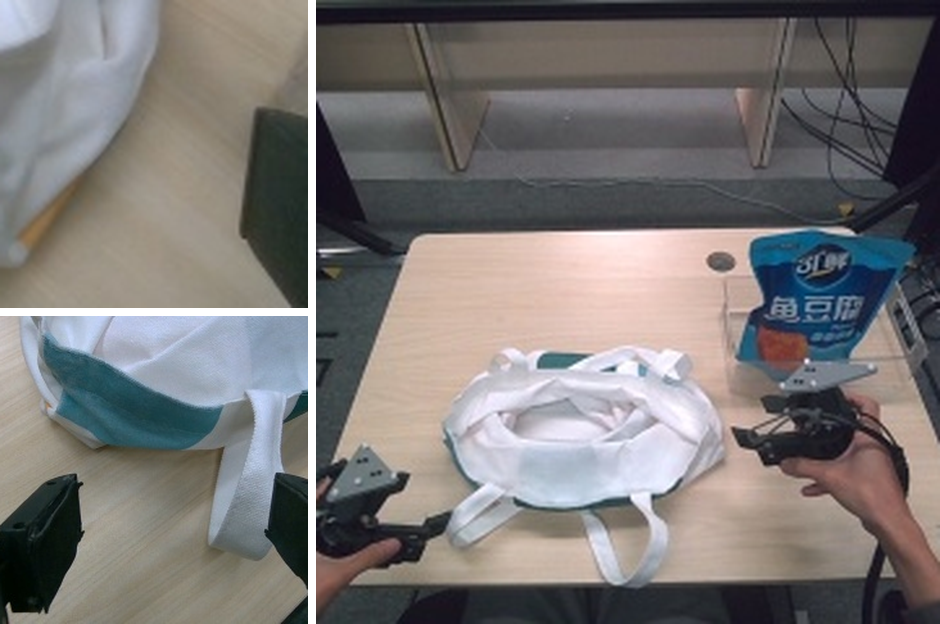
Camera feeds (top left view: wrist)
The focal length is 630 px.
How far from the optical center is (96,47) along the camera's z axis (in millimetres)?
195

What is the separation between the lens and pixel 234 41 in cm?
23.6

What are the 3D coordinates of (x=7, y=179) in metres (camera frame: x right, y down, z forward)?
(-0.038, 0.007, 0.159)

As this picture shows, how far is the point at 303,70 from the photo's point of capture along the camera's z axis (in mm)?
233

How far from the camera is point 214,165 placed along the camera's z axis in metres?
0.21

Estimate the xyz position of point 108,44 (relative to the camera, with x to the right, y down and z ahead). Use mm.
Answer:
(-15, -34, 196)

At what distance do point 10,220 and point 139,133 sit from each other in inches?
2.50

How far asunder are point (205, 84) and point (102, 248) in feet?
0.23

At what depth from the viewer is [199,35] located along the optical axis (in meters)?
0.24

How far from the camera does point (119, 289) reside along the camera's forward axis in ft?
0.62

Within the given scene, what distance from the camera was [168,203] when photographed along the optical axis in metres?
0.20

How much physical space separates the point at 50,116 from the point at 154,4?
0.181ft

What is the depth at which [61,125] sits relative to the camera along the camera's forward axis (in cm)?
18.2

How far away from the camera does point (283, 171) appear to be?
0.10 m

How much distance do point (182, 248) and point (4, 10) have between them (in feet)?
0.30

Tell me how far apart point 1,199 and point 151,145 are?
0.07 m

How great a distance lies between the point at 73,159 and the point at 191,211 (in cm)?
4.3

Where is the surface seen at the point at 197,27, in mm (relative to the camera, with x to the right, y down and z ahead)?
(15, -47, 238)
